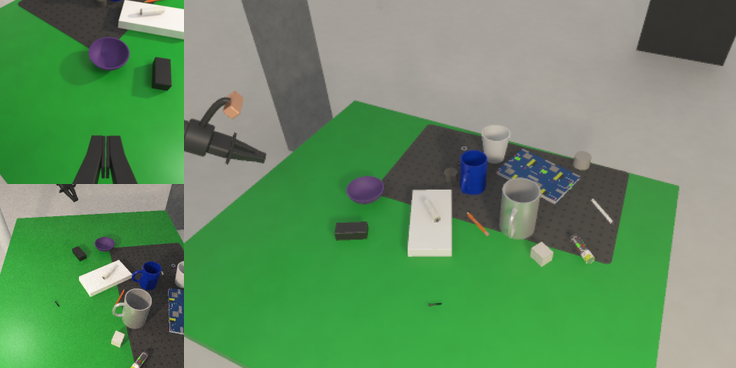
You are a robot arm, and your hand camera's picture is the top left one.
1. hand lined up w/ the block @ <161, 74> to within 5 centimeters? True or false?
False.
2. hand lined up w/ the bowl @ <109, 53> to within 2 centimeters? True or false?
True.
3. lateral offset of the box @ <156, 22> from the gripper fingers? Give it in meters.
right: 0.130
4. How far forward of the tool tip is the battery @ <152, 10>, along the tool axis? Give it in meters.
0.348
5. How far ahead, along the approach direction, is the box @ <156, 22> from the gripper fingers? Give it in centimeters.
33.3
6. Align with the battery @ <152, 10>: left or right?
right
